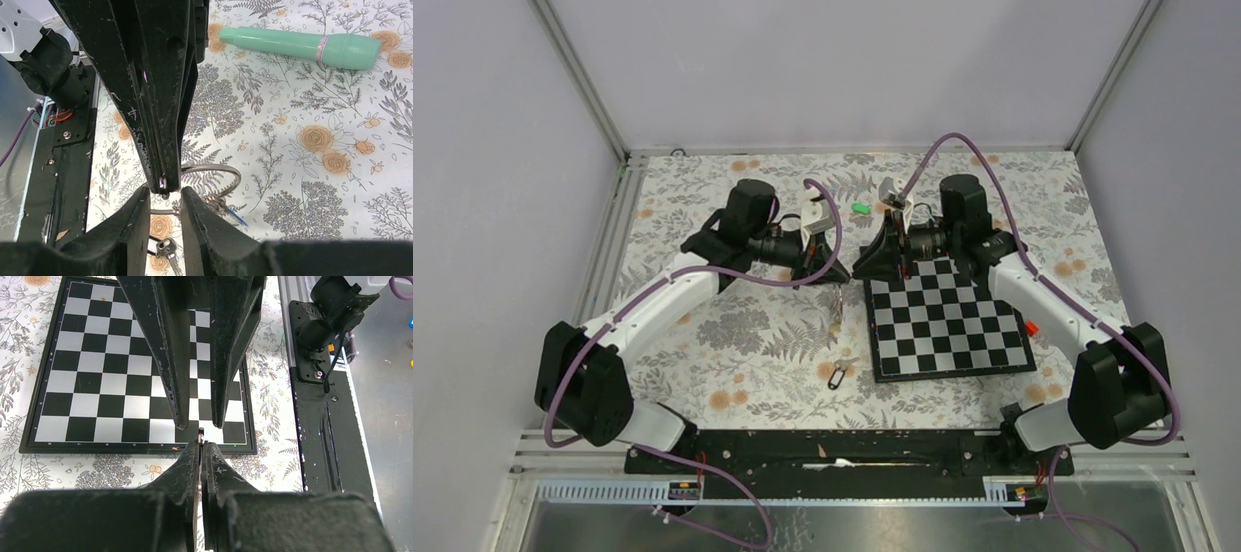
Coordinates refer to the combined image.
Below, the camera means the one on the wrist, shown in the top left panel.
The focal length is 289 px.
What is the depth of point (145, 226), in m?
0.122
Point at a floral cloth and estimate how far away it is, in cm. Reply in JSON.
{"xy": [314, 194], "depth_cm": 34.3}
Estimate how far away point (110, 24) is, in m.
0.111
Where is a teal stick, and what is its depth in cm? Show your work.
Location: (308, 46)
Endpoints: (219, 37), (378, 54)
Apparent size = √((378 − 219)² + (54 − 37)²) = 160 px
True size ≈ 23.4 cm
Distance = focal length × true size ÷ apparent size = 289 × 23.4 ÷ 160 = 42.3 cm
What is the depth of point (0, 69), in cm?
70.7
